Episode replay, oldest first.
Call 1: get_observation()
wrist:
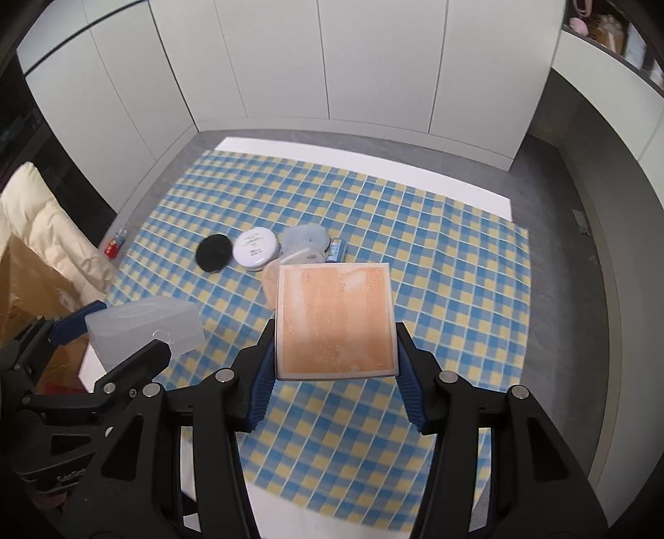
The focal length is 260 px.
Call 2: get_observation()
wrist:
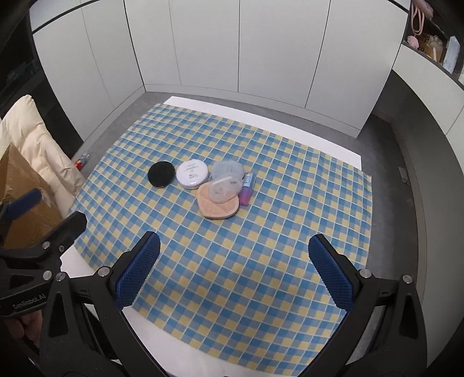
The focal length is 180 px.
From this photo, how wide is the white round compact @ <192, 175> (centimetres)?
~5.6 centimeters
